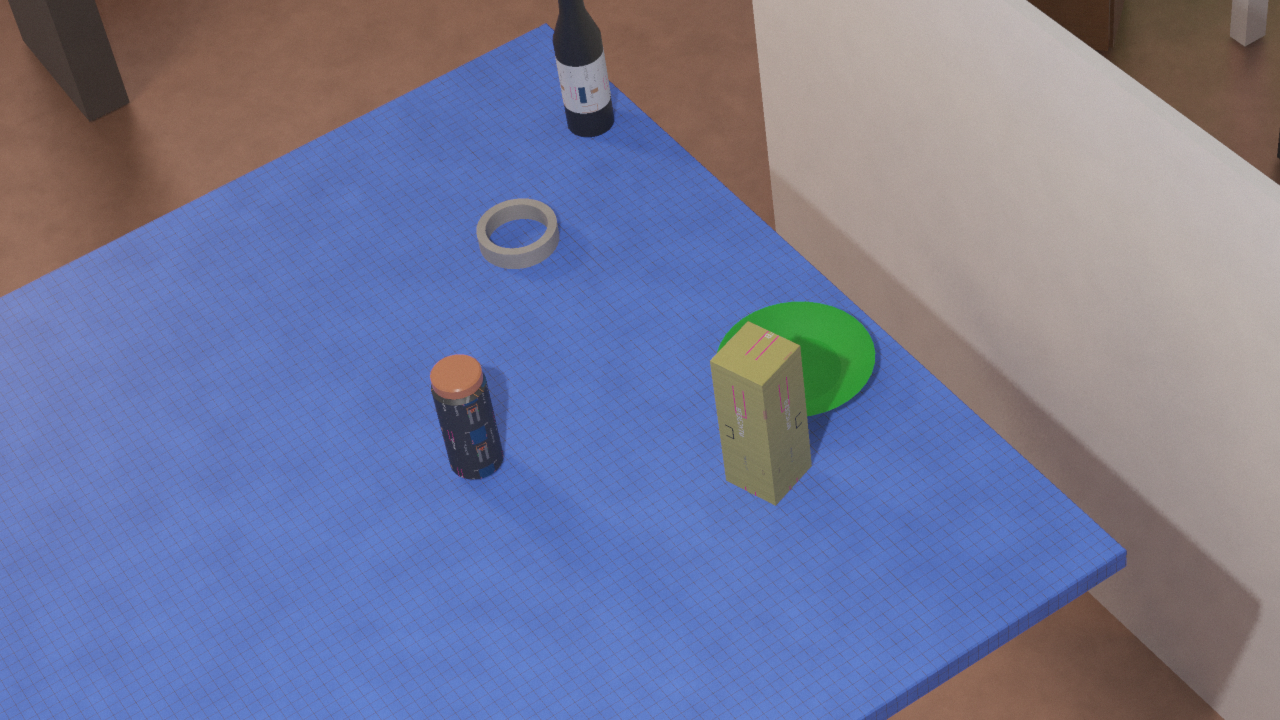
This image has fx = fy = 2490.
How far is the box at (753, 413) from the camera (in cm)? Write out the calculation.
Real size ~ 9.3 cm
Opposite edges: (717, 417), (805, 409)
Size in the image = sqrt((805 - 717)**2 + (417 - 409)**2) = 88 px
Distance = focal length * real size / size in the image = 2490 * 9.3 / 88 = 263.1 cm
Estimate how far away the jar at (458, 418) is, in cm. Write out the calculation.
Real size ~ 6.0 cm
Opposite edges: (439, 423), (493, 410)
Size in the image = sqrt((493 - 439)**2 + (423 - 410)**2) = 56 px
Distance = focal length * real size / size in the image = 2490 * 6.0 / 56 = 266.8 cm
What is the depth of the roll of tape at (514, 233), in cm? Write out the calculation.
Real size ~ 9.7 cm
Opposite edges: (478, 241), (557, 225)
Size in the image = sqrt((557 - 478)**2 + (241 - 225)**2) = 81 px
Distance = focal length * real size / size in the image = 2490 * 9.7 / 81 = 298.2 cm
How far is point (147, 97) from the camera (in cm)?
448.6
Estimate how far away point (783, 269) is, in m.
2.92
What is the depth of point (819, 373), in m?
2.79
